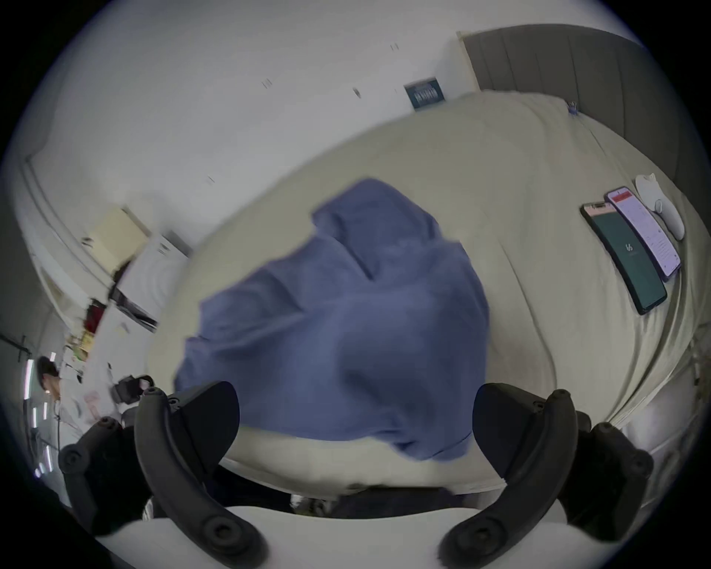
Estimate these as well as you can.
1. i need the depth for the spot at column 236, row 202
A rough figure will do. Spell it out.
Forty-five inches
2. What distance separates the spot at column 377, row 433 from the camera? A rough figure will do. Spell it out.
Six inches
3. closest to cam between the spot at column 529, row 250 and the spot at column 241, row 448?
The spot at column 529, row 250
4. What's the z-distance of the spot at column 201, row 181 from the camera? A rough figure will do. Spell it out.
Thirty-nine inches
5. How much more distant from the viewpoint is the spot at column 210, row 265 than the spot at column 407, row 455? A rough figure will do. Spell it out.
Twenty-three inches
